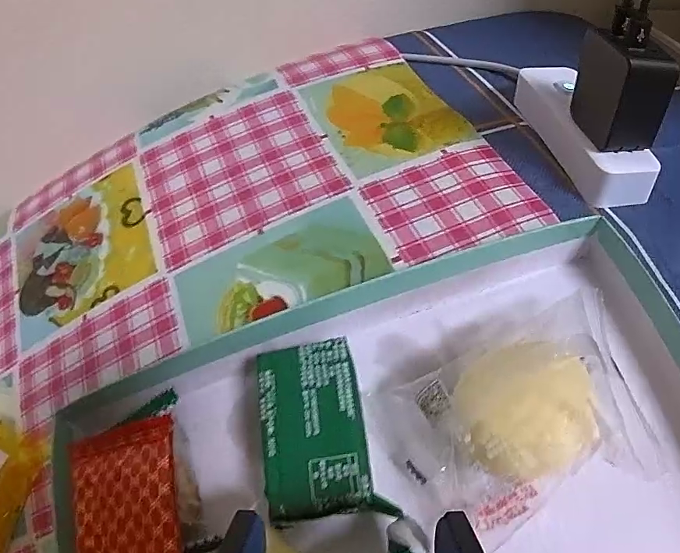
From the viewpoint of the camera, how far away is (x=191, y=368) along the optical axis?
215mm

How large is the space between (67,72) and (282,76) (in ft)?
0.567

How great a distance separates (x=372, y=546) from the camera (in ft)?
0.555

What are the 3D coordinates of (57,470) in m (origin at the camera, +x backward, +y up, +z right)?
(-0.188, -0.085, -0.137)

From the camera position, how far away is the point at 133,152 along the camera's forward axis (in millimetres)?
349

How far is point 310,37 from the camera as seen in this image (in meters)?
0.379

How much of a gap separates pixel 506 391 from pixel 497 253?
8.0cm

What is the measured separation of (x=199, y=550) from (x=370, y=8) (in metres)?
0.419

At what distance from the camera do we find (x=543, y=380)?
0.156 m

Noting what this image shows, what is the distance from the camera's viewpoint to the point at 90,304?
282mm

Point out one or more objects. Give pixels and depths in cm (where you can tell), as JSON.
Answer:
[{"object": "orange-red checked pack", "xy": [127, 526], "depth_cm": 16.1}, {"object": "clear-wrapped yellow bun", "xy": [525, 421]}, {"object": "green pack", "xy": [314, 429], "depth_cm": 17.8}, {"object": "black charger", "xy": [622, 105], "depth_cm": 21.2}]

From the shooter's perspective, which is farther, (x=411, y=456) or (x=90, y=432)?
(x=90, y=432)

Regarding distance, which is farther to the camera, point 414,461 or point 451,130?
point 451,130

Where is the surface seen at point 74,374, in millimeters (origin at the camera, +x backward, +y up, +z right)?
(-254, -51, -160)

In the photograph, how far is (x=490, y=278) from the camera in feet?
0.744

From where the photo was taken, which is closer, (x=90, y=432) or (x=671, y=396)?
(x=671, y=396)

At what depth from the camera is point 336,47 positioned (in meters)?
0.392

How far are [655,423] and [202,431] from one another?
212mm
